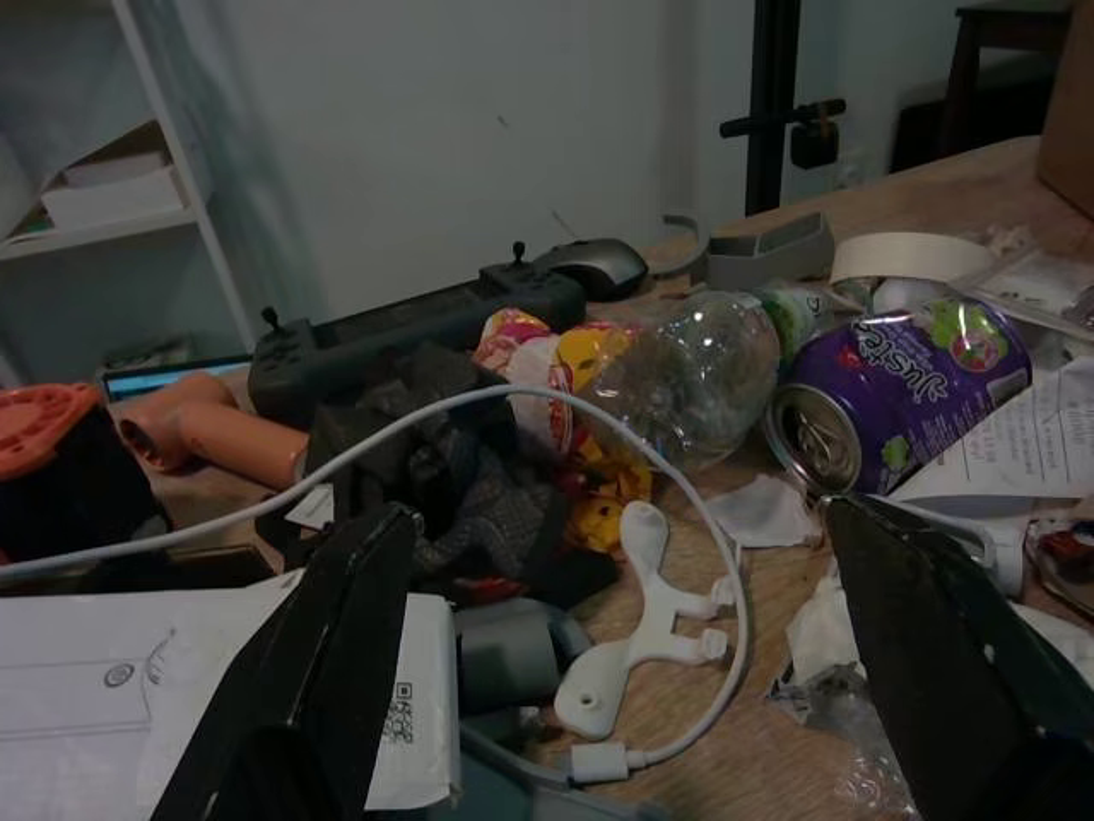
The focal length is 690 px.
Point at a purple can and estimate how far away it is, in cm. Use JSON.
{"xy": [882, 392], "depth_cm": 25.9}
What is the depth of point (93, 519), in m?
0.260
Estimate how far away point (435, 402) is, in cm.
22.7
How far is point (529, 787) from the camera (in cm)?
19.5
